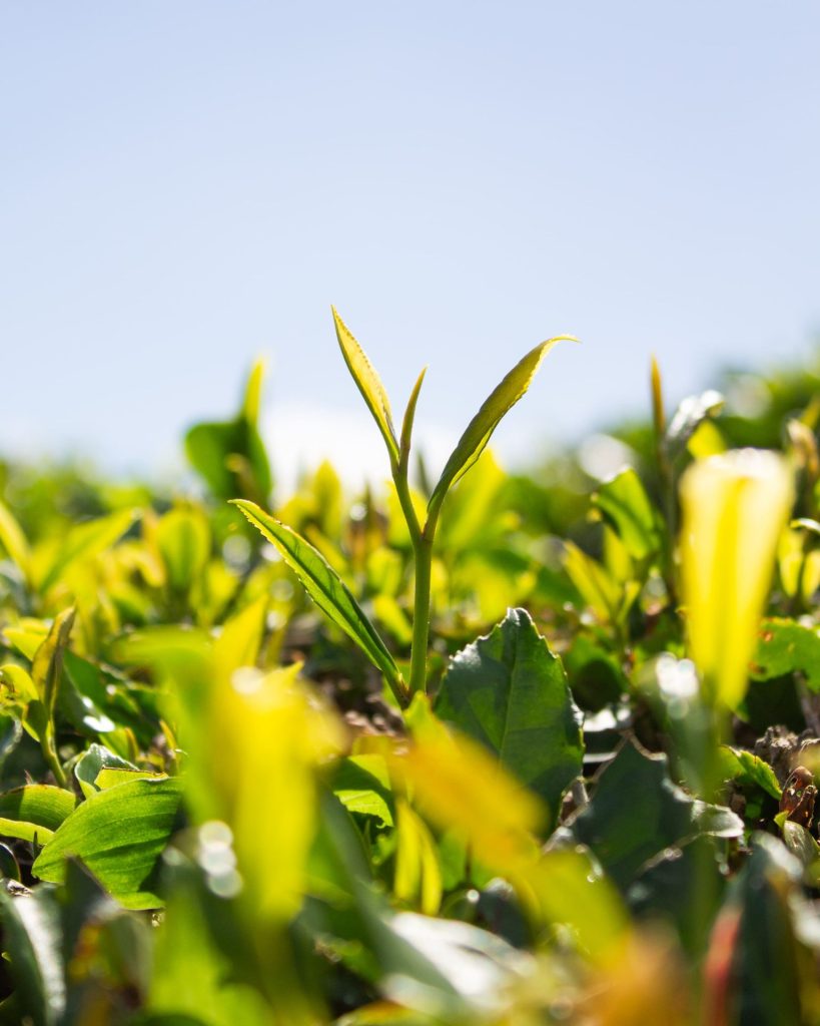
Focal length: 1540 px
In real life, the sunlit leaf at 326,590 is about 5 cm long.
